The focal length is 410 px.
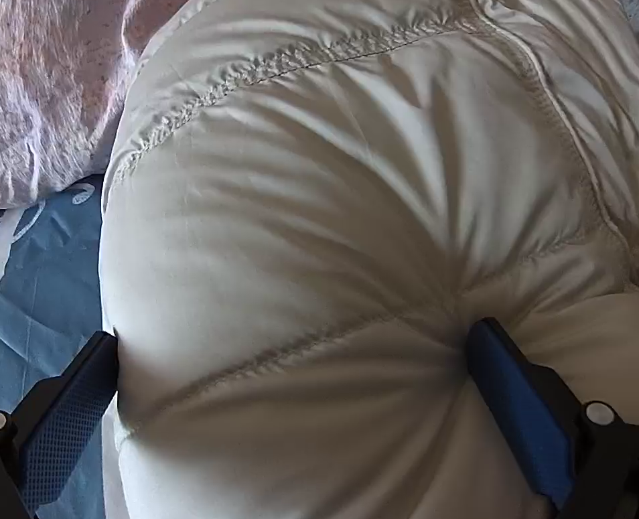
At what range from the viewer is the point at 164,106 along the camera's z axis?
0.425ft

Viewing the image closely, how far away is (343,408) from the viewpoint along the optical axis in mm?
92

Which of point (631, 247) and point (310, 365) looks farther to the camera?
point (631, 247)

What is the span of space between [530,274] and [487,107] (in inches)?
2.14

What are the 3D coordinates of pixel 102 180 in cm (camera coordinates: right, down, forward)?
(-18.4, -6.4, 31.2)

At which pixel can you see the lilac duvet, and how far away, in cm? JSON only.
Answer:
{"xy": [29, 33], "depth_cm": 20.9}

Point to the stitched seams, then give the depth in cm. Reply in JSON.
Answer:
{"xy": [297, 73], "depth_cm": 12.3}

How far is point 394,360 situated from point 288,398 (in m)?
0.028

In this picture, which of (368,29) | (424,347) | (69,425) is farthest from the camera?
(368,29)

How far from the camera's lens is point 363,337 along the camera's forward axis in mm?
98

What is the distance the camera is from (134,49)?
23.4 centimetres

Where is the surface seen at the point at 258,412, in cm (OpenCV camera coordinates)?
(-1.3, 3.5, 8.9)

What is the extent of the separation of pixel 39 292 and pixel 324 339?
246mm

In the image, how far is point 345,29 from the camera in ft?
0.420

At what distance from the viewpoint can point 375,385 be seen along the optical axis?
3.77 inches

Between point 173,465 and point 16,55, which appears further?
point 16,55

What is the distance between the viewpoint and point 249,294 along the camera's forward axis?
0.322 feet

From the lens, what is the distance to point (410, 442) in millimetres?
92

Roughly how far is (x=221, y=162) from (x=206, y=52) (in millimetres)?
53
